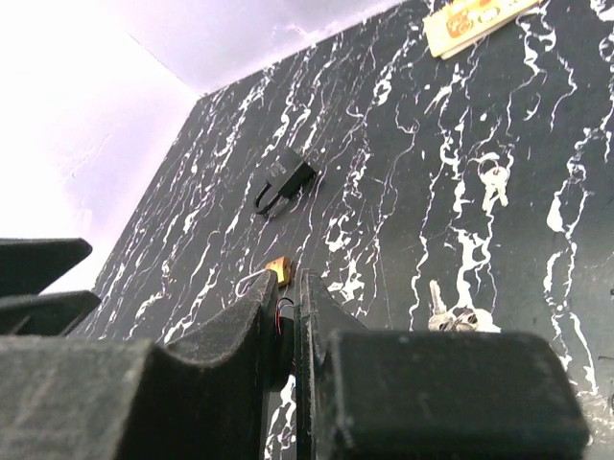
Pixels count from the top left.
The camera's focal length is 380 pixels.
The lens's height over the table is 25.2 centimeters.
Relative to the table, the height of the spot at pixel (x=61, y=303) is 18.1 centimeters.
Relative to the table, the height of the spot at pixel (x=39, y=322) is 18.5 centimeters.
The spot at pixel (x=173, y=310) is 0.0 centimeters above the table.
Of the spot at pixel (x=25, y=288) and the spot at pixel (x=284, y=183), the spot at pixel (x=284, y=183) is lower.
